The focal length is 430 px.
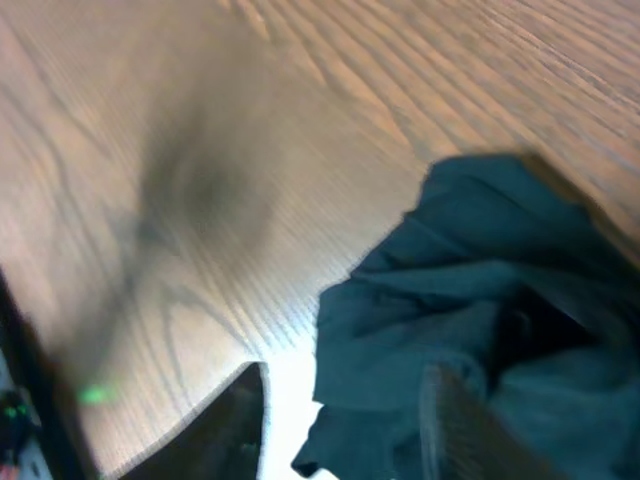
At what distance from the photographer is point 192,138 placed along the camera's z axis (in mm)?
383

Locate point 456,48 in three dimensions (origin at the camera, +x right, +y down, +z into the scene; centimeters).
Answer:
(8.9, -12.4, 27.4)

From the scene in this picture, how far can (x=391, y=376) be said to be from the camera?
9.14 inches

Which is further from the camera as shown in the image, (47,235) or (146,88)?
(47,235)

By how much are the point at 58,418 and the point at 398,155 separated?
38.9 centimetres

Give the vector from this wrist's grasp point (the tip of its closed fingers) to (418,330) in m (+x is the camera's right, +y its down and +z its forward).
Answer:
(0.047, 0.013, 0.132)

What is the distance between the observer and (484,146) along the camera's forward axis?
0.257 metres

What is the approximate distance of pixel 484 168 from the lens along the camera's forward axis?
24.6cm

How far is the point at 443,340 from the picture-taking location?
0.704 feet

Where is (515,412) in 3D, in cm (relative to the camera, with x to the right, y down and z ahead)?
(9.1, 8.0, 19.5)

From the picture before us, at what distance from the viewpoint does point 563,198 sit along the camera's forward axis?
0.228 meters

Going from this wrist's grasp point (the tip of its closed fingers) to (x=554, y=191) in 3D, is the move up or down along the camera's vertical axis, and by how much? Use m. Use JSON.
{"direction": "up", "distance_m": 0.062}

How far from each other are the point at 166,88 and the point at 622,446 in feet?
1.400

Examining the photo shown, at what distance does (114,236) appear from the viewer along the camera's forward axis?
1.366 ft

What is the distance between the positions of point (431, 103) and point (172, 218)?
0.235 m

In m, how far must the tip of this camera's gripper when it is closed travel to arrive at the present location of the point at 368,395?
0.156

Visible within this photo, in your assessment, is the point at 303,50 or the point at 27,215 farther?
the point at 27,215

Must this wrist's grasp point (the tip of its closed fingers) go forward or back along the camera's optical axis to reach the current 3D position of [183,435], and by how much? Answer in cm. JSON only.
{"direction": "back", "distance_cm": 2.6}

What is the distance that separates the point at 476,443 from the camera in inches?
2.63

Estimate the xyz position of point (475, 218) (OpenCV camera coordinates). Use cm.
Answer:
(8.7, -1.2, 23.6)

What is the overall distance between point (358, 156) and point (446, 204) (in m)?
0.080

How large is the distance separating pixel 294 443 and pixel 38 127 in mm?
461

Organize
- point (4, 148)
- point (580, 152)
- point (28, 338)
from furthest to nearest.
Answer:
point (4, 148) → point (28, 338) → point (580, 152)

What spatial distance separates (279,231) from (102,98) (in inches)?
10.89

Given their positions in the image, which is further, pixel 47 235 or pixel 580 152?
pixel 47 235

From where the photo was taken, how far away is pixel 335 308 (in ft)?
0.871

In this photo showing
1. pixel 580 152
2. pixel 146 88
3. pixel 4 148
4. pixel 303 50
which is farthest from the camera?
pixel 4 148
